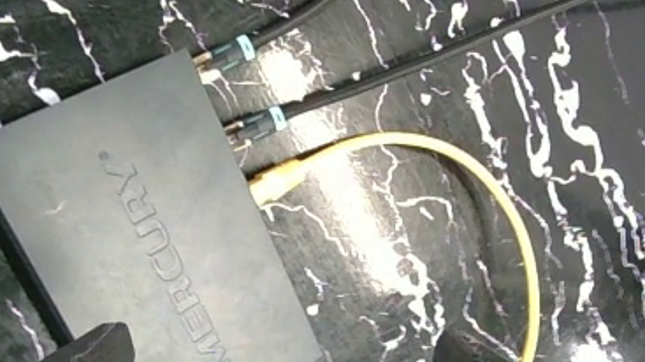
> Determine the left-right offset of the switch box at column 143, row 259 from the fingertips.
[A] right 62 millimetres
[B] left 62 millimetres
B
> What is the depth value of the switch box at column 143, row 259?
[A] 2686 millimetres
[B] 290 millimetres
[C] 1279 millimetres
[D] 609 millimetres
B
